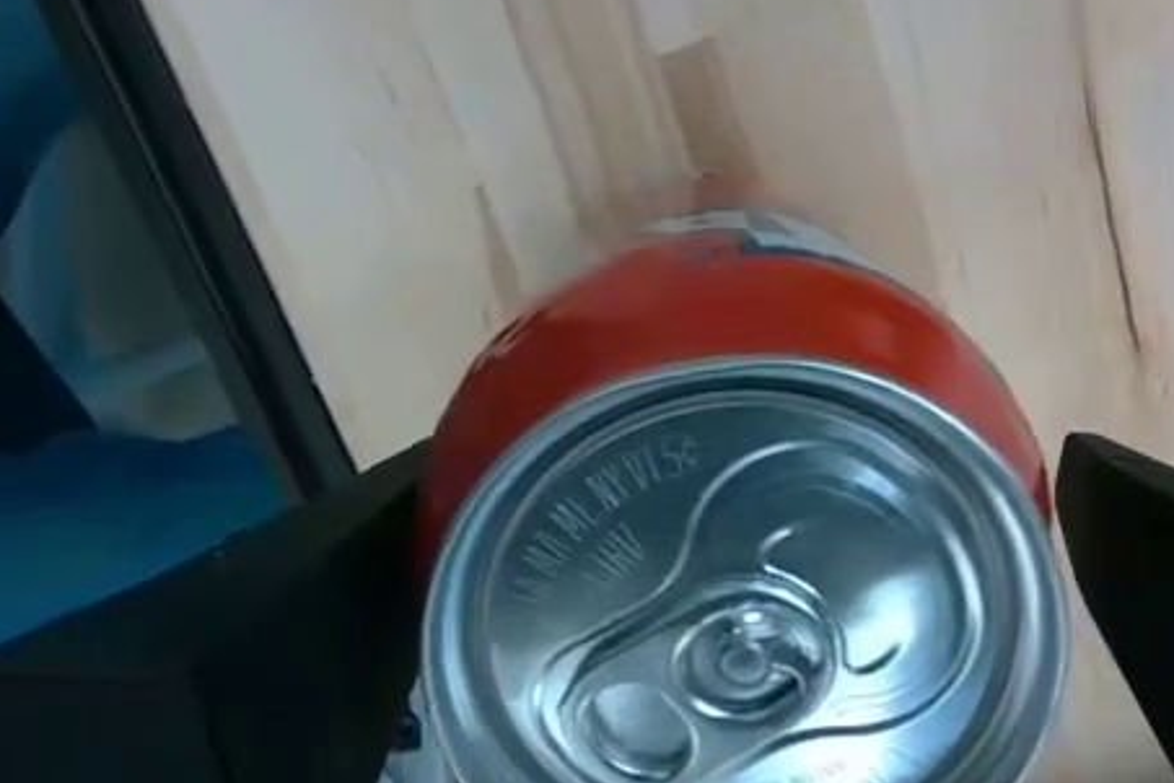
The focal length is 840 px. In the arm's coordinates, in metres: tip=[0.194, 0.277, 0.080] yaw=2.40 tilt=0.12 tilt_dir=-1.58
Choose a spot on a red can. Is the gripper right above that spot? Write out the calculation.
Red can: pixel (742, 589)
Going straight down, the gripper lands at: (781, 488)
Gap right in the image ≈ -0.004 m
Gap up in the image ≈ 0.004 m
Image right, in the arm's axes = (cos(yaw), sin(yaw)) = (cos(2.40), sin(2.40)) = (-0.737, 0.675)
Image up, in the arm's axes = (-sin(yaw), cos(yaw)) = (-0.675, -0.737)
Move = gap right * image right + gap up * image up = -0.004 * (-0.737, 0.675) + 0.004 * (-0.675, -0.737) = (0.000, -0.006) m
Goal = tip + move = (0.194, 0.277) + (0.000, -0.006) = (0.194, 0.271) m
Length of the move = sqrt(0.000^2 + (-0.006)^2) = 0.006 m
Lined up (within 0.02 m)? 0.006 < 0.02, so yes
